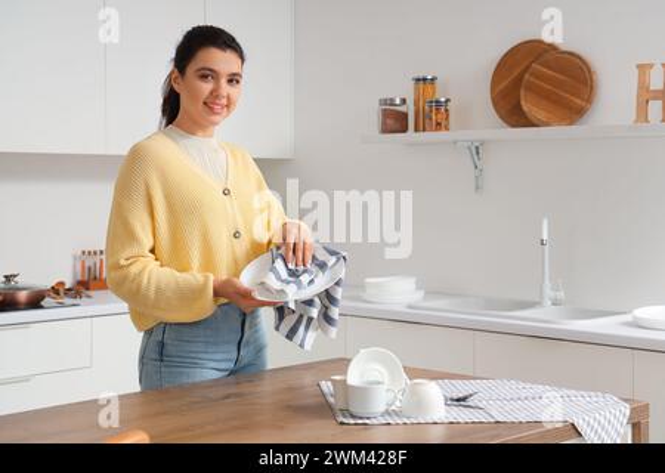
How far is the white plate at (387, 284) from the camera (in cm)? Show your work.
Endpoints: (363, 284), (416, 284)
Physical size ≈ 19.9 cm
Apparent size = 416 - 363 = 53 px
Focal length ≈ 1010 px
Depth = focal length * physical size / apparent size = 1010 * 19.9 / 53 = 379.2 cm
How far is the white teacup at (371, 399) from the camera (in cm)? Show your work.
Endpoints: (346, 398), (395, 398)
Physical size ≈ 8.8 cm
Apparent size = 395 - 346 = 49 px
Depth = focal length * physical size / apparent size = 1010 * 8.8 / 49 = 181.4 cm
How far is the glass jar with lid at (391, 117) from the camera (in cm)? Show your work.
Endpoints: (393, 97), (393, 133)
Physical size ≈ 14.5 cm
Apparent size = 133 - 97 = 36 px
Depth = focal length * physical size / apparent size = 1010 * 14.5 / 36 = 406.8 cm
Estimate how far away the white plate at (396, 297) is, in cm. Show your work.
Endpoints: (362, 299), (423, 296)
Physical size ≈ 23.0 cm
Apparent size = sqrt((423 - 362)^2 + (299 - 296)^2) = 61 px
Depth = focal length * physical size / apparent size = 1010 * 23.0 / 61 = 380.8 cm
